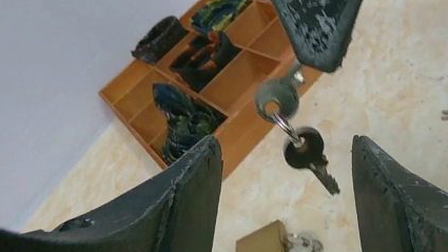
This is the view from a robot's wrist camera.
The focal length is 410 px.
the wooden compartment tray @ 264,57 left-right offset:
28 millimetres to the left.
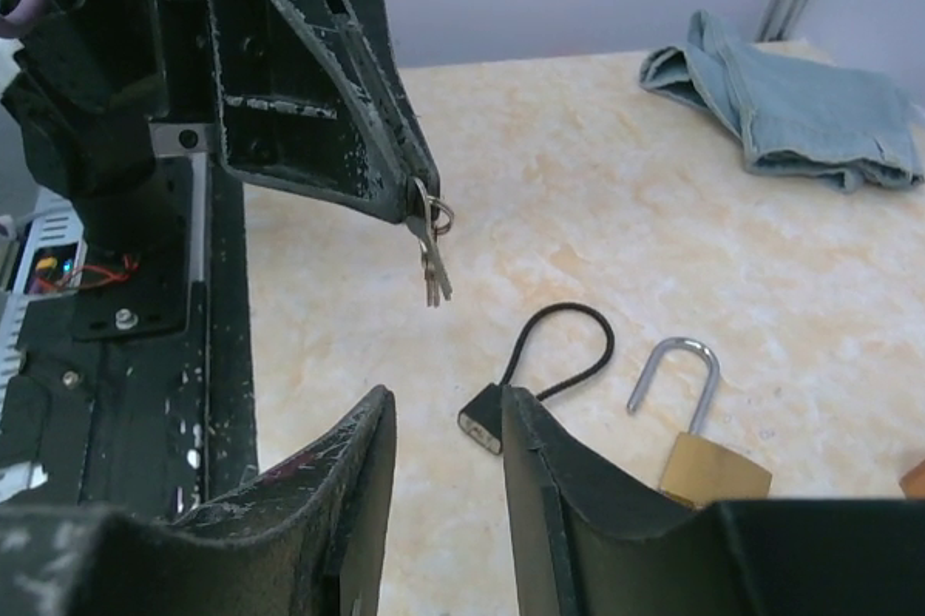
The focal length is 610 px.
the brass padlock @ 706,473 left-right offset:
140 millimetres to the right.
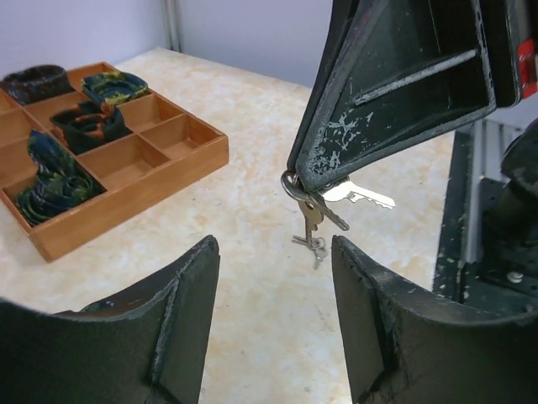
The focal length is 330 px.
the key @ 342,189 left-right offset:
27 millimetres to the right.
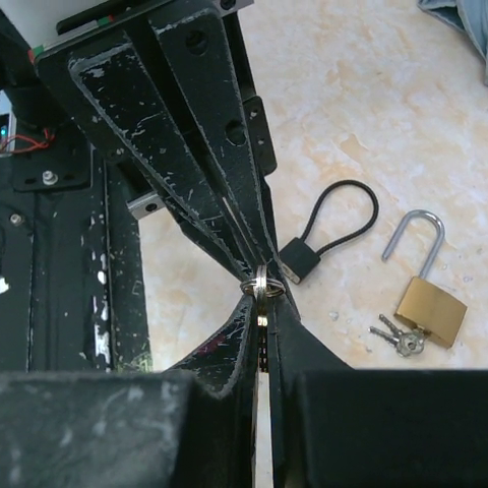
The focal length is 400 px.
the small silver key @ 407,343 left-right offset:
119 millimetres to the right.
